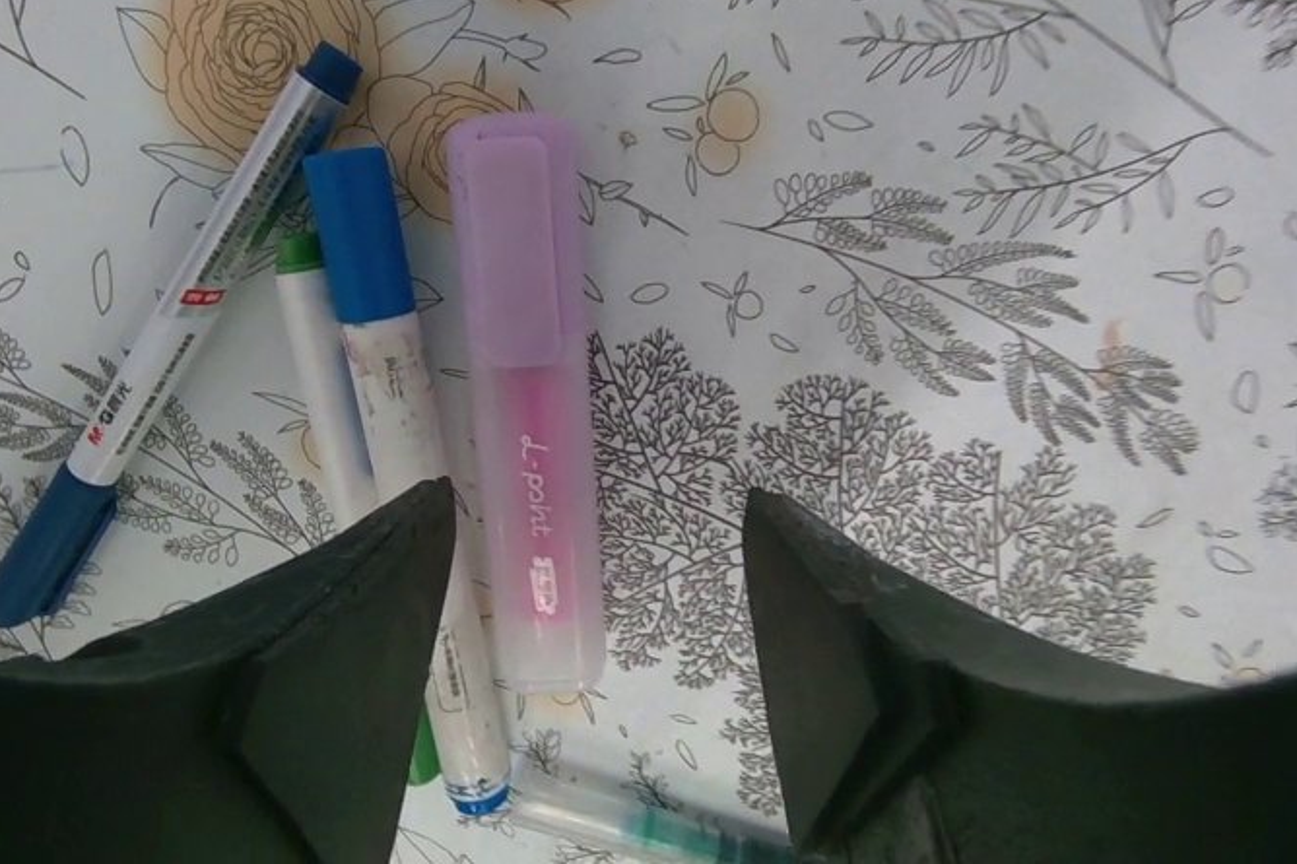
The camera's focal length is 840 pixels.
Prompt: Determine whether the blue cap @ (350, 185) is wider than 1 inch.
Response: No

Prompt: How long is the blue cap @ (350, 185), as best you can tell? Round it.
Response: It measures roughly 1 inch.

